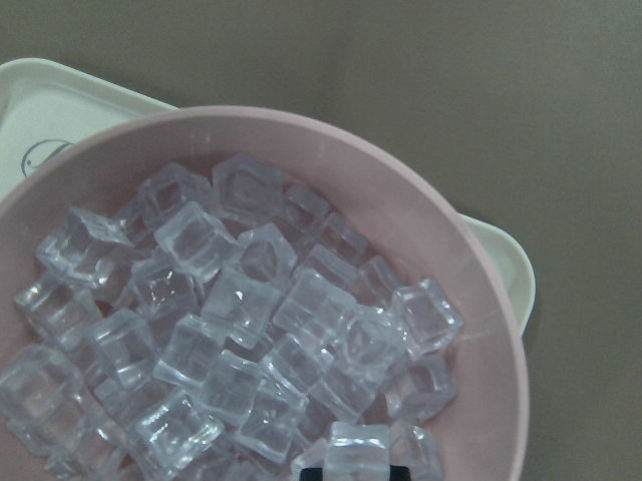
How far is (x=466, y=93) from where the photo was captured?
0.250 metres

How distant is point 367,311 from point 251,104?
0.130 metres

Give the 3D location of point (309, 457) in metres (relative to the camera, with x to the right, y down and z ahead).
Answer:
(-0.005, 0.082, 0.178)

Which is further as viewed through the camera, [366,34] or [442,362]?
[366,34]

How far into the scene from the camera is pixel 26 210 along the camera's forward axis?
15.6 centimetres

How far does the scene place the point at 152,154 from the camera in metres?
0.167

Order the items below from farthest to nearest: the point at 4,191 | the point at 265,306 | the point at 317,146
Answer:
the point at 4,191, the point at 265,306, the point at 317,146

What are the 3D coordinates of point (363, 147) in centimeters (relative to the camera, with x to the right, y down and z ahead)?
(1.3, -3.1, 14.9)

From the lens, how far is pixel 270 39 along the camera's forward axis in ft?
0.818

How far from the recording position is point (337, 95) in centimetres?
25.0

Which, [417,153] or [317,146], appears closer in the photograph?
[317,146]

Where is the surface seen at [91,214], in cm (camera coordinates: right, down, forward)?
(-8.8, -1.1, 17.8)

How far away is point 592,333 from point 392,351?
132mm

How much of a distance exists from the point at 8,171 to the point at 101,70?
73 millimetres

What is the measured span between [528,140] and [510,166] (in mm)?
17

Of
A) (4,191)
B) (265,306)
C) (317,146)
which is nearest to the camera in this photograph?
(317,146)

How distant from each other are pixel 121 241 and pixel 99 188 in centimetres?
2.2

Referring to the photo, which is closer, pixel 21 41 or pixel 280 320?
pixel 280 320

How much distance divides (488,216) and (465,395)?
4.07 inches

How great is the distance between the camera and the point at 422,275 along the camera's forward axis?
0.198 meters

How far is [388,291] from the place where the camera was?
207mm

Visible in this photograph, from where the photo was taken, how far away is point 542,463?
0.821 ft

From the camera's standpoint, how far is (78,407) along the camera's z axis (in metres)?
0.186
